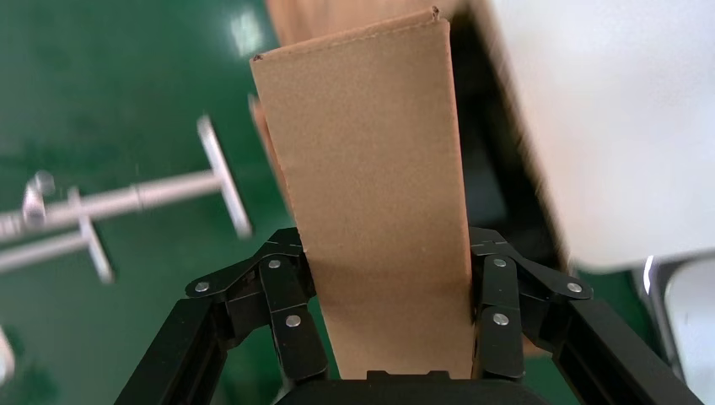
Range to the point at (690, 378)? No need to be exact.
23 inches
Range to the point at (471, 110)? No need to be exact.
23 inches
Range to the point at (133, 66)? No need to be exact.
29 inches
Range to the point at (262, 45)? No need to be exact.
25 inches
